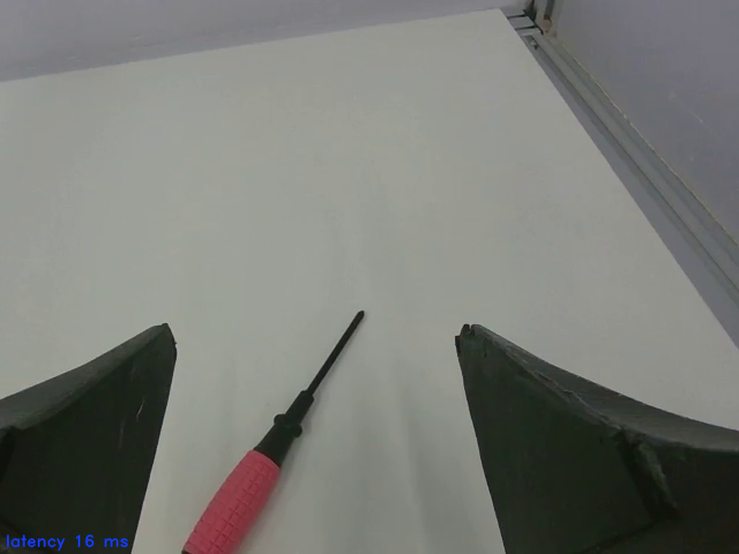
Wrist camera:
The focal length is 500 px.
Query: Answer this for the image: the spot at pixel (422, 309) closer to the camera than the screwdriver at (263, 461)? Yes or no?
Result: No
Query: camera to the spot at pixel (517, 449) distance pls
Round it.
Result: 11 centimetres
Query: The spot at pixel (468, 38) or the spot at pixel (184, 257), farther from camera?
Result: The spot at pixel (468, 38)
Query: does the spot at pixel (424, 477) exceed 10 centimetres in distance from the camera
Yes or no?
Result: Yes
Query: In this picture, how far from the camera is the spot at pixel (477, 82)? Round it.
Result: 48 centimetres
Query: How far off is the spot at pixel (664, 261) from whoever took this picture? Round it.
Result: 34 centimetres
